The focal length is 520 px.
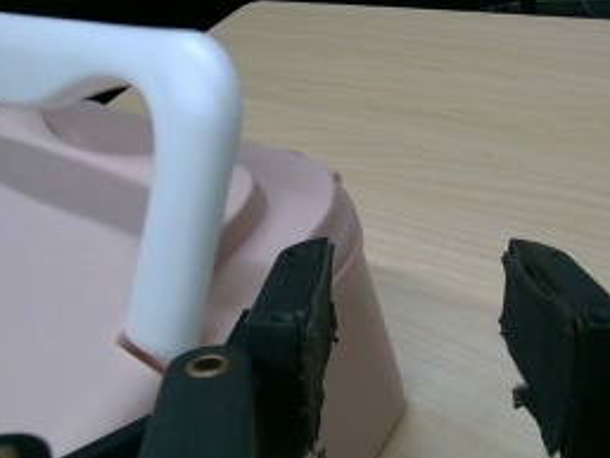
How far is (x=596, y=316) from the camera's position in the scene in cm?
6.7

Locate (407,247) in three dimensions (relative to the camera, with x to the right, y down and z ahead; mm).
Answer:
(67, 12, 329)

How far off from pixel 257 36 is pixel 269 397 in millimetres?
605

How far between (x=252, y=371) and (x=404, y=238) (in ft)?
0.91

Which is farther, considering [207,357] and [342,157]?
[342,157]

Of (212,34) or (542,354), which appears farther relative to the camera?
(212,34)

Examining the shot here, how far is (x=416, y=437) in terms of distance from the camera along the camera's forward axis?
242 millimetres

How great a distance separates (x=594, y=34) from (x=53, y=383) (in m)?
0.49

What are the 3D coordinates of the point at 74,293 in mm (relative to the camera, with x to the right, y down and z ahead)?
(-65, 18, 155)

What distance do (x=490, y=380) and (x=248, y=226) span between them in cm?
16.6

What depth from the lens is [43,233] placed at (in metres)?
0.18

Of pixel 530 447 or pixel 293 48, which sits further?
pixel 293 48

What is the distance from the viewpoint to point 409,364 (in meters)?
0.27

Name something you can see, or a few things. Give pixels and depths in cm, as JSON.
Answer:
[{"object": "pink box", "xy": [15, 316], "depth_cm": 15.6}]

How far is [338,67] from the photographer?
520mm

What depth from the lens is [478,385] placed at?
0.821 ft

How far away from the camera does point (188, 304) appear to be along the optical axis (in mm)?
125

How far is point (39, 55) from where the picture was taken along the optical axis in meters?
0.16
